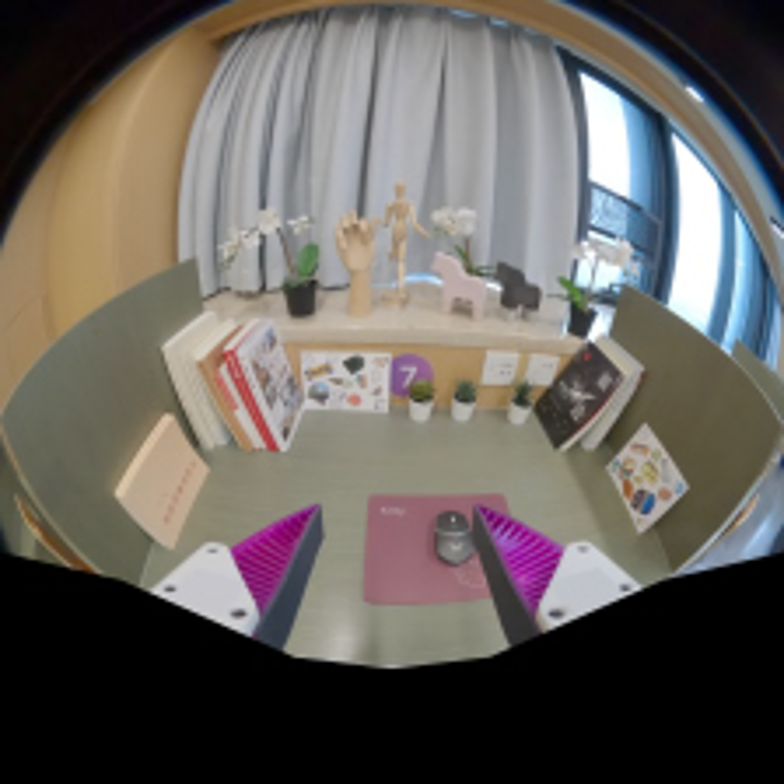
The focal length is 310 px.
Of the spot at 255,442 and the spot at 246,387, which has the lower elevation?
The spot at 255,442
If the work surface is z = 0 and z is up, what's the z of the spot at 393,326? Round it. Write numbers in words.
Eight inches
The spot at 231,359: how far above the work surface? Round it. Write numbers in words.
Nine inches
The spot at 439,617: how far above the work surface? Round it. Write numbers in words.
Zero inches
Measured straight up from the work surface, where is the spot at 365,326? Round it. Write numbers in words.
Eight inches
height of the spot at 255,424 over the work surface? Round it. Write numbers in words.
Three inches
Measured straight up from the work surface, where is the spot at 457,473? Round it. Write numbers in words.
Zero inches
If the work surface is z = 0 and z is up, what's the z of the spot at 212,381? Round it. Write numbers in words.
Seven inches
